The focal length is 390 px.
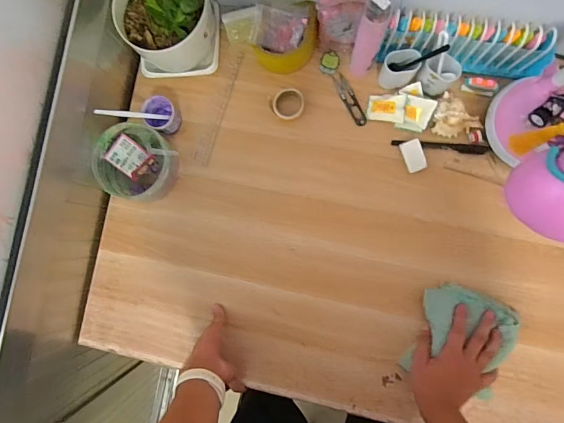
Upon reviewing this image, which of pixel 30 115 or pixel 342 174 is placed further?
pixel 342 174

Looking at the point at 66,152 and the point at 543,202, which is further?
the point at 66,152

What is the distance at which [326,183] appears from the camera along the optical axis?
632mm

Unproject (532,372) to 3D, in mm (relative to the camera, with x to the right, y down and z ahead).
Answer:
(369, 237, 601)

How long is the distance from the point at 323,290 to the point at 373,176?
0.20 m

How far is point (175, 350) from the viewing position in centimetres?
63.7

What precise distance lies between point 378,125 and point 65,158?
1.523ft

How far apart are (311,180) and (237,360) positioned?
1.018ft

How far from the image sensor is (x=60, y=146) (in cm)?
51.3

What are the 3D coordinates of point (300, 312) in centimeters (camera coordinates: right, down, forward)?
(2.9, 16.0, 62.7)

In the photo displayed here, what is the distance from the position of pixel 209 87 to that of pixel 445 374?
565mm

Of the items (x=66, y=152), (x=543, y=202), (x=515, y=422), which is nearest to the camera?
(x=543, y=202)

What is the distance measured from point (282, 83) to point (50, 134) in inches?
13.87

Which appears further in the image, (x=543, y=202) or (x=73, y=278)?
(x=73, y=278)

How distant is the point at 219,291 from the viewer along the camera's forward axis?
0.63 m

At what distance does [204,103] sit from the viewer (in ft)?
2.16

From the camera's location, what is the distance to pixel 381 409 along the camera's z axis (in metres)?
0.61

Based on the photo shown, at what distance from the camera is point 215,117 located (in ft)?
2.14

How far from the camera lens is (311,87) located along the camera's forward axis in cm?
63.9

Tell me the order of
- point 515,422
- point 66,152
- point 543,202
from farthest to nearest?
point 515,422 > point 66,152 > point 543,202

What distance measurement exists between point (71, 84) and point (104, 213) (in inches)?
8.85

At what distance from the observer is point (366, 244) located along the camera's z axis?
0.64m

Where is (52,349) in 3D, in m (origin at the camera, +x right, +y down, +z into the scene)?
(-0.344, 0.206, 0.577)
